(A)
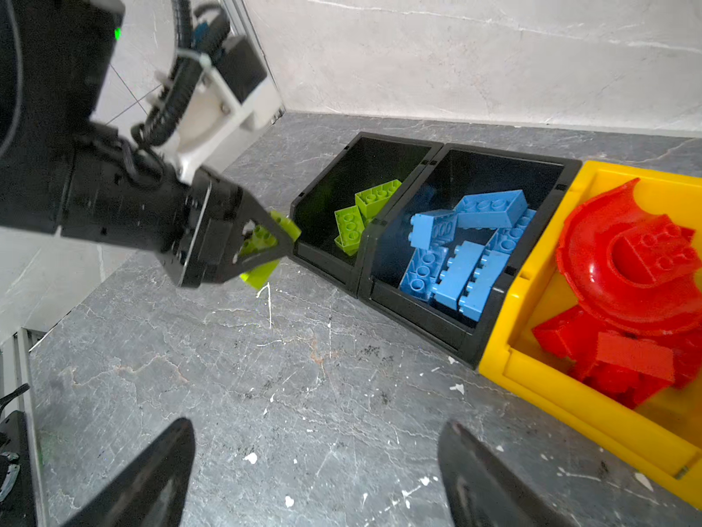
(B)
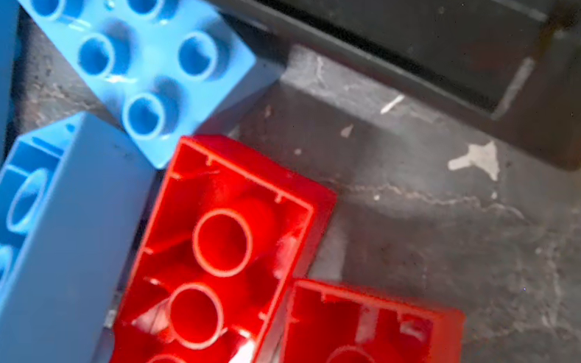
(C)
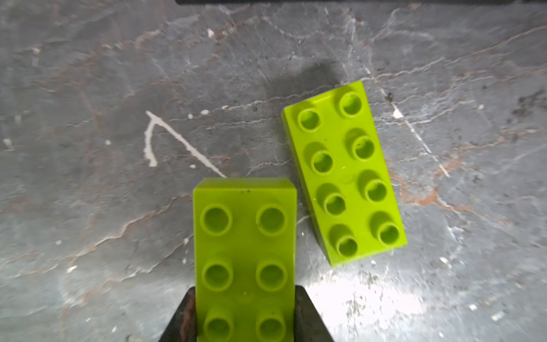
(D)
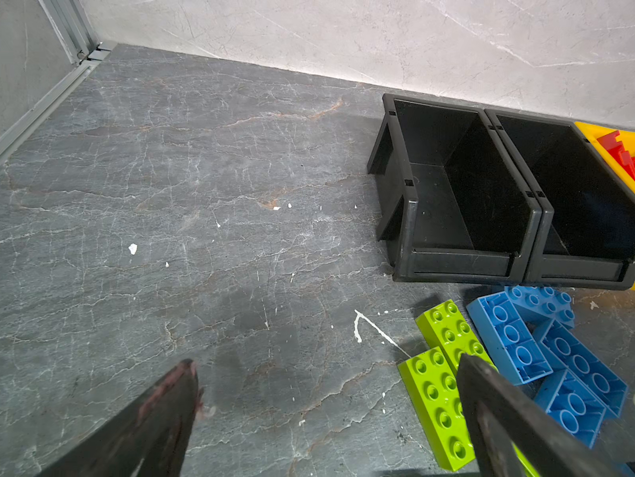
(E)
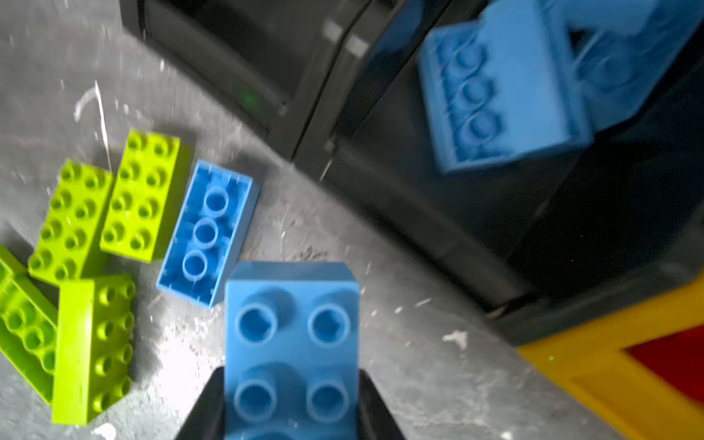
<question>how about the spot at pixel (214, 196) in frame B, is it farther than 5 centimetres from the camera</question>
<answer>yes</answer>
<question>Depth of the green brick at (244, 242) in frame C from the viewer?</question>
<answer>about 7.4 centimetres</answer>
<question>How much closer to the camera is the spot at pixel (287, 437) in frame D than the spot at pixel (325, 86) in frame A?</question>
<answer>45.6 centimetres</answer>
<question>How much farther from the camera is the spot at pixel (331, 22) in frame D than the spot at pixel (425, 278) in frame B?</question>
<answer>29.0 centimetres</answer>
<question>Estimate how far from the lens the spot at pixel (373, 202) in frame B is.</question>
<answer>about 11.5 centimetres</answer>
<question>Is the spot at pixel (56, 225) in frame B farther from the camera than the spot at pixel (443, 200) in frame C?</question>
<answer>no</answer>
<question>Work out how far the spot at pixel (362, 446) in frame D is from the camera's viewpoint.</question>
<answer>about 18.6 centimetres</answer>
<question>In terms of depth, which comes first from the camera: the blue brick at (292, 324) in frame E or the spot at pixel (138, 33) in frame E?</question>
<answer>the blue brick at (292, 324) in frame E</answer>
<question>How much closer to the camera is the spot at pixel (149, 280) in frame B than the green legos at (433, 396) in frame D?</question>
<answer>7.5 centimetres</answer>
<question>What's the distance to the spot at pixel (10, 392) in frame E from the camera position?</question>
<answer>about 17.2 centimetres</answer>
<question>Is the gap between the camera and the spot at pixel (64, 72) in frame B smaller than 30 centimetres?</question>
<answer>yes</answer>
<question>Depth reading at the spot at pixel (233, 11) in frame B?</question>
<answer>about 8.9 centimetres</answer>
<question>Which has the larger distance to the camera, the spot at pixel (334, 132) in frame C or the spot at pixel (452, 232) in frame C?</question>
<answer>the spot at pixel (452, 232) in frame C</answer>
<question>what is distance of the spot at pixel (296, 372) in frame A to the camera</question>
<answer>about 30.8 centimetres</answer>
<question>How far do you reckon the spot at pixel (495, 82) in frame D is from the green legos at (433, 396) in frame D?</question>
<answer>about 52.4 centimetres</answer>
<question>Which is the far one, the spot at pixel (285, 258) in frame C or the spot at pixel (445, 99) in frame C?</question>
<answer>the spot at pixel (445, 99) in frame C</answer>
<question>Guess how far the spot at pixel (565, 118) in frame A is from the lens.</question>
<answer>about 43.9 centimetres</answer>
